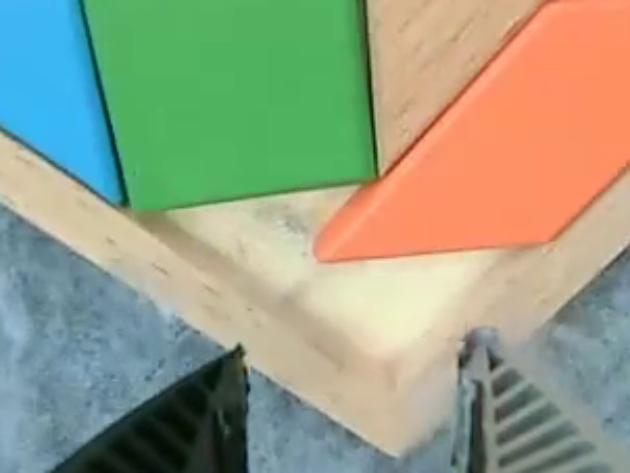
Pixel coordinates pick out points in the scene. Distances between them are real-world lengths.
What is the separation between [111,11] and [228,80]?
0.017 metres

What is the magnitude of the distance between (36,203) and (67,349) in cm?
3.1

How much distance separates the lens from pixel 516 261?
144mm

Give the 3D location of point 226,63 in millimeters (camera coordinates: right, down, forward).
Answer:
(-12, -23, 125)

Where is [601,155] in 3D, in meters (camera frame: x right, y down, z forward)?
(0.040, -0.011, 0.133)

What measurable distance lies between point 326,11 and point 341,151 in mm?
19

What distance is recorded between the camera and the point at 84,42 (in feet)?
0.411

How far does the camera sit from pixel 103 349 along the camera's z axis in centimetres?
15.6

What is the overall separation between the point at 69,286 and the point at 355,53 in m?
0.061

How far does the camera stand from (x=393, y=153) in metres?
0.132

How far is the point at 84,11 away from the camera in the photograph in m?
0.124

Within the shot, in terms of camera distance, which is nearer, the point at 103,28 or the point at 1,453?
the point at 103,28

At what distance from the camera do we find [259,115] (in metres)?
0.129

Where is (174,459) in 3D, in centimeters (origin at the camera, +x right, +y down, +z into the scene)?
(-1.6, 2.6, 10.7)

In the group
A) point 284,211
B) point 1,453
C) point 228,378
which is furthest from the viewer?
point 1,453

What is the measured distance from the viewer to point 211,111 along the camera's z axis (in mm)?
128

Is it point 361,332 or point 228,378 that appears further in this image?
point 361,332

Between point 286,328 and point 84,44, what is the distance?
0.172 feet

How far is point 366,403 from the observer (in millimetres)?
151

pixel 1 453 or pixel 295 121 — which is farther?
pixel 1 453

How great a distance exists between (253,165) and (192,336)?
1.47 inches

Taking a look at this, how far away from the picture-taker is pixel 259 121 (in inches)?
5.08

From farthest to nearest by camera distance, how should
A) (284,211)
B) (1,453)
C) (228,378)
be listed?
(1,453) > (284,211) > (228,378)
